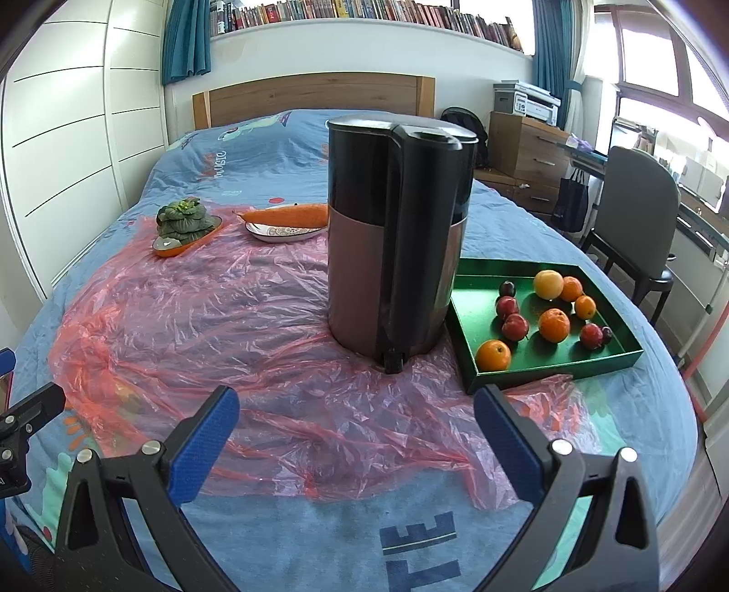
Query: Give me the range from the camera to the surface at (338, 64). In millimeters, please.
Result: I'd estimate 1262 mm.
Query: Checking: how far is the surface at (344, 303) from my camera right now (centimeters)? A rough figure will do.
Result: The depth is 28 cm.
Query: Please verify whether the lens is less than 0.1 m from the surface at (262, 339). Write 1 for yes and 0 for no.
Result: 0
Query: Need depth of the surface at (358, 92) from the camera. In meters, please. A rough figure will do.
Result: Approximately 1.36 m.
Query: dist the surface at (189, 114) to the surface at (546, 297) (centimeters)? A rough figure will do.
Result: Approximately 216 cm.
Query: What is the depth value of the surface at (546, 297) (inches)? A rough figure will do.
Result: Depth: 14 in.
